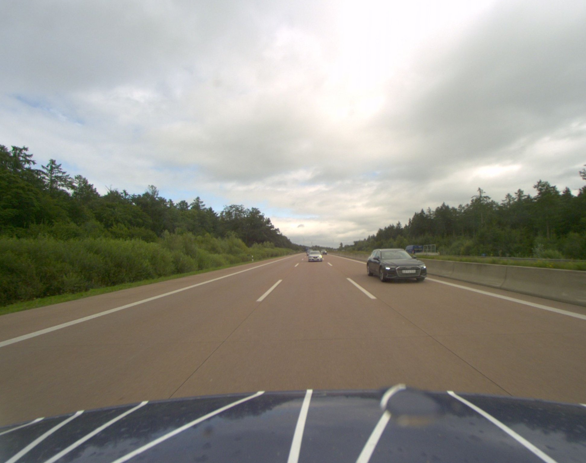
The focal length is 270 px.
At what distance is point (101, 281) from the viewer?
16.7m

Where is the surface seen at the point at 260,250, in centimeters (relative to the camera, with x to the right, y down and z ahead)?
(-810, 502, 7198)

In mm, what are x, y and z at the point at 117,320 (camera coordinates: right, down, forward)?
(-4480, 2312, 7212)

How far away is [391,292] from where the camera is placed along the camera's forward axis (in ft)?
32.2

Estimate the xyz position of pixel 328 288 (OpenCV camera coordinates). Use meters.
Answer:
(1.53, 2.41, 11.28)

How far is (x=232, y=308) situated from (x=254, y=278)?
878 centimetres

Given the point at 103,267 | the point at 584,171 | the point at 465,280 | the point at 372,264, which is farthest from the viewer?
the point at 584,171

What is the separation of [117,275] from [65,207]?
7616cm

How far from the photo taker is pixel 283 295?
33.0 ft

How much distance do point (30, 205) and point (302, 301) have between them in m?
85.6

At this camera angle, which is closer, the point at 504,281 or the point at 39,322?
the point at 39,322

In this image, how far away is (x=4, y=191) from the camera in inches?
2427

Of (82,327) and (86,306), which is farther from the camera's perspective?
(86,306)

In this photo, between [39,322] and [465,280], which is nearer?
[39,322]

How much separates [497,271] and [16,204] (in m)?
82.4

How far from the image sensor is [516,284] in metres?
8.25

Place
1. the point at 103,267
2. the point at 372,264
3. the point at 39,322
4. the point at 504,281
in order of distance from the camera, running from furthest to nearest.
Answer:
the point at 103,267 → the point at 372,264 → the point at 504,281 → the point at 39,322

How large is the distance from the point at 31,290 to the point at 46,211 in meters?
71.4

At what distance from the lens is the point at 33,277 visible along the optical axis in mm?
12852

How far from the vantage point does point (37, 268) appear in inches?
539

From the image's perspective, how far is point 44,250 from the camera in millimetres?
14722

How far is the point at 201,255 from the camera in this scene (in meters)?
34.6

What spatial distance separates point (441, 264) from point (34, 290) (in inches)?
760
